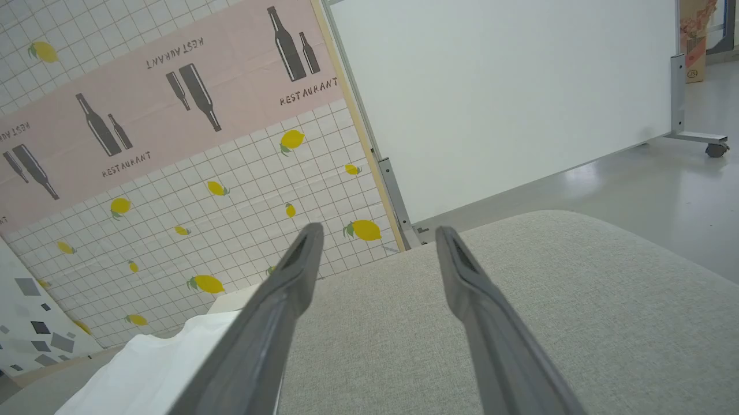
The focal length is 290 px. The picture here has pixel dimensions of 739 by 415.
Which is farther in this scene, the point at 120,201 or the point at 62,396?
the point at 120,201

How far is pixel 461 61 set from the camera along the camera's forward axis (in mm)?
945

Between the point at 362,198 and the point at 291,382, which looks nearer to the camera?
the point at 291,382

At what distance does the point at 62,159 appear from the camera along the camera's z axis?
0.821 metres

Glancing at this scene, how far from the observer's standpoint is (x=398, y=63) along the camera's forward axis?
93.7 cm

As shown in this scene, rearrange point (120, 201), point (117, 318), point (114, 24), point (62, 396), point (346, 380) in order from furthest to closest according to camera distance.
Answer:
point (117, 318)
point (120, 201)
point (114, 24)
point (62, 396)
point (346, 380)

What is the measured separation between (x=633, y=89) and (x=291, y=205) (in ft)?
4.229

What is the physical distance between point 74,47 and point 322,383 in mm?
1070

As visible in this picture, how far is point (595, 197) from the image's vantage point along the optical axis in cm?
102.0

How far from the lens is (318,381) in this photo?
27.5 centimetres

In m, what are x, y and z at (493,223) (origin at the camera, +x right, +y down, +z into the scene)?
(0.203, 0.028, 0.467)

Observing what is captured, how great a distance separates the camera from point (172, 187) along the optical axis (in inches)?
34.35

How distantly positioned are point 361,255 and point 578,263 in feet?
2.391

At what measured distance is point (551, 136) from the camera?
1.054m

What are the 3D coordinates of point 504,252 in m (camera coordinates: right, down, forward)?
(0.176, 0.060, 0.369)

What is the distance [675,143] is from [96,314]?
2431mm

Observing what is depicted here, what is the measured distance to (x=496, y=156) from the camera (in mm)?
1069
